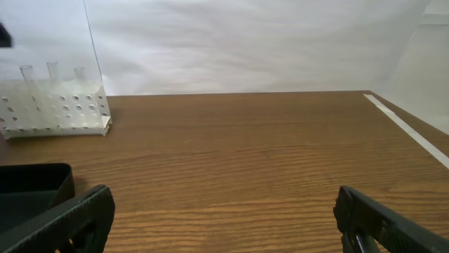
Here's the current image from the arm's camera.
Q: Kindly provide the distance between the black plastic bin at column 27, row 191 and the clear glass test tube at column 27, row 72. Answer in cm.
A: About 36.6 cm
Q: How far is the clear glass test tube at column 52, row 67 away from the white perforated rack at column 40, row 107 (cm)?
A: About 18.7 cm
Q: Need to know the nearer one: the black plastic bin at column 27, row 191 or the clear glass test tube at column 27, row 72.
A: The black plastic bin
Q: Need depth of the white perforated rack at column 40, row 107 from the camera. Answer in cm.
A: About 40.2 cm
